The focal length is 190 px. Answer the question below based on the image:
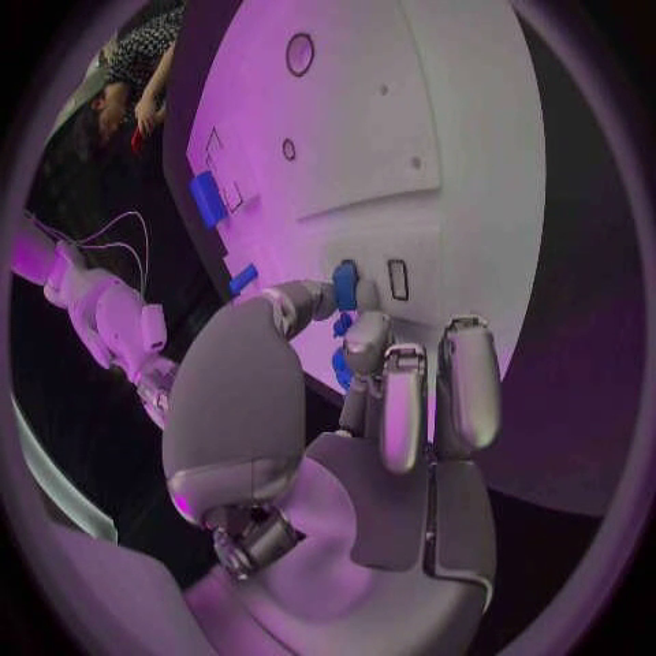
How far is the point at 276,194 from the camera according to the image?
0.14 metres

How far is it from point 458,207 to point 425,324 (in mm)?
65

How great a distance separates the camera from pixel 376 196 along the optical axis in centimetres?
8.8

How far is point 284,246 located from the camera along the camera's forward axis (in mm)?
173

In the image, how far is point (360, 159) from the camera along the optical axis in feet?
0.27

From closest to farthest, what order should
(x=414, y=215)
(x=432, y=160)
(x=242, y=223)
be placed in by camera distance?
(x=432, y=160) < (x=414, y=215) < (x=242, y=223)

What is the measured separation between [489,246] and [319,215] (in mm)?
111

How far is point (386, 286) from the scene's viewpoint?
0.12 metres

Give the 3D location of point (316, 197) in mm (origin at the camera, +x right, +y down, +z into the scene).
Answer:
(-10, -71, 113)

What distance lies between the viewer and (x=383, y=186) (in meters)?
0.08

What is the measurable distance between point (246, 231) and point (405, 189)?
20.0 centimetres

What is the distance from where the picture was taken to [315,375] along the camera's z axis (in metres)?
0.34

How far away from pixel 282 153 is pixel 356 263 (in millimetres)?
86

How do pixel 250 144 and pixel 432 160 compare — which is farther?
pixel 250 144

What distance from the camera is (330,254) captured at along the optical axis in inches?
5.42

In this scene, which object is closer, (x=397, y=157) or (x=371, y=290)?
(x=397, y=157)

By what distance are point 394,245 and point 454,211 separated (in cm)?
3.7

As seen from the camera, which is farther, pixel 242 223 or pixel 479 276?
pixel 242 223

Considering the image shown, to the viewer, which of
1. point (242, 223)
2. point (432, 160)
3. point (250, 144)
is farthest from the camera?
point (242, 223)

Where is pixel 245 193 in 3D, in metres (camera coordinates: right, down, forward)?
(-0.082, -0.102, 0.146)

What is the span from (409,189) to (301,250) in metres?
0.11

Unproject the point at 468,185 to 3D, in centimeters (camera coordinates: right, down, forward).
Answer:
(6.4, -5.3, 6.2)

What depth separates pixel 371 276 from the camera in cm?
12.2
